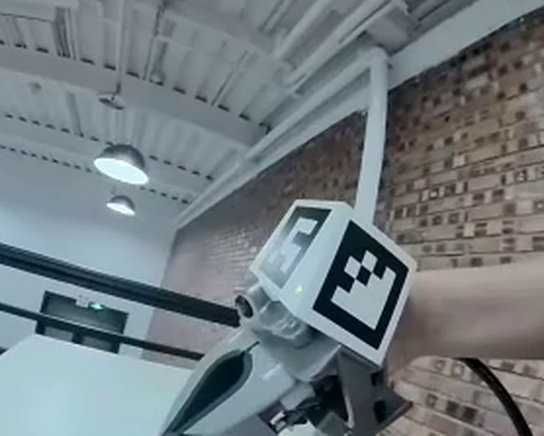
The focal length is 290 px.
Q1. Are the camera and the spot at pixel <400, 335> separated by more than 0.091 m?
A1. Yes.

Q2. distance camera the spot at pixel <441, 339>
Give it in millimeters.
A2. 175 mm.

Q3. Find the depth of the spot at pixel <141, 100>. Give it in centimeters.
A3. 282.6 cm.

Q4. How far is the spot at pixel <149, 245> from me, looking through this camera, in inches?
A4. 208.9 in.

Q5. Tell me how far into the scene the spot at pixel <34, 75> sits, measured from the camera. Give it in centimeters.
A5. 233.8 cm.

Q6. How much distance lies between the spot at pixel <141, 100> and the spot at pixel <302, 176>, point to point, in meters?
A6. 1.809 m.

